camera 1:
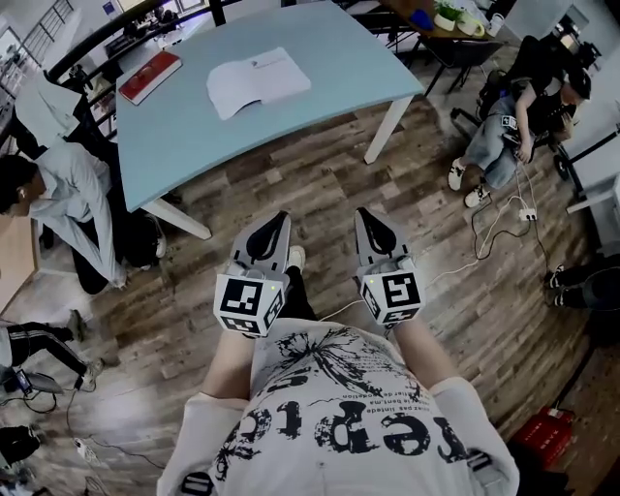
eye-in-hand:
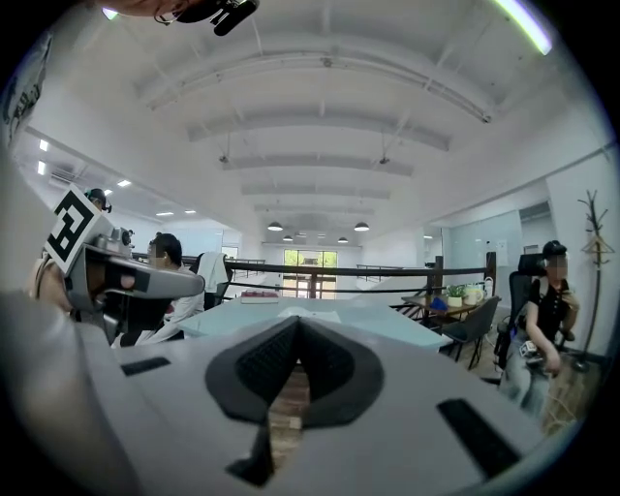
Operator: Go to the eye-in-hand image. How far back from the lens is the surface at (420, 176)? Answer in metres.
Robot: 3.44 m
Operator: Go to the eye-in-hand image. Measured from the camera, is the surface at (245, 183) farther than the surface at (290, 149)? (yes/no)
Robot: Yes
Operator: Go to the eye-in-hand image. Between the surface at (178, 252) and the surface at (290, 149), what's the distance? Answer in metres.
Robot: 3.63 m
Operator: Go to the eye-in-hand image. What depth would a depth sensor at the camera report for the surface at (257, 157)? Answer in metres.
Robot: 3.66 m
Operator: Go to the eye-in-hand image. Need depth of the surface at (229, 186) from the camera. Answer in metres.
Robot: 4.50 m
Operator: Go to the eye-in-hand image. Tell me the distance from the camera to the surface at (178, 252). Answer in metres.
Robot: 0.83 m
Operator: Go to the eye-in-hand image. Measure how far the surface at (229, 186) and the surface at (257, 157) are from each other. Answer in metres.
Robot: 1.56 m
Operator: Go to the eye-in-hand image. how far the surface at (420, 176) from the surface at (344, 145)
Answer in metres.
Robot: 2.54 m
